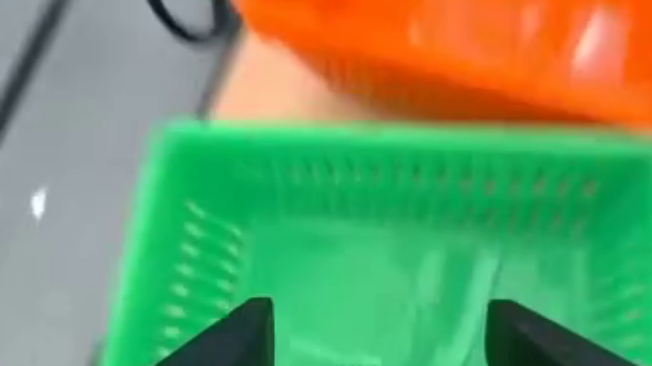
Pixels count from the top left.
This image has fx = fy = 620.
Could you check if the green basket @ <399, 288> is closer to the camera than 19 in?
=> Yes
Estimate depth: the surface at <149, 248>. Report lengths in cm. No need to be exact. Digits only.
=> 19
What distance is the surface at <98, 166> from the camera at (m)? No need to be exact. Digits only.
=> 1.53
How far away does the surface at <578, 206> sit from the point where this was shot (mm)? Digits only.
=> 187
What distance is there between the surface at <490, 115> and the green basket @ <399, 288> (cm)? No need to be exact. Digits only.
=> 7
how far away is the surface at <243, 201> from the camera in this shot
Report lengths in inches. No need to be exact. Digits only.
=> 9
